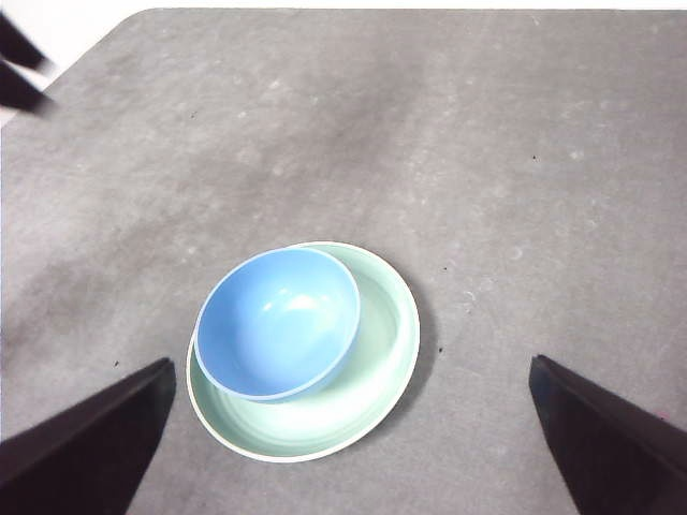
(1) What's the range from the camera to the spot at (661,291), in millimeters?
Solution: About 392 millimeters.
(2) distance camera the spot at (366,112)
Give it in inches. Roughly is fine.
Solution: Approximately 24 inches.
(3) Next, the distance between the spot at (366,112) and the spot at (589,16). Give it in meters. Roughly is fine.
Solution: Roughly 0.32 meters.
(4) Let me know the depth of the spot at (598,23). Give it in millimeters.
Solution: Looks like 623 millimeters.
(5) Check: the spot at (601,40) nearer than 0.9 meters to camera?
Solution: yes
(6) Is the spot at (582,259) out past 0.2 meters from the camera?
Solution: yes
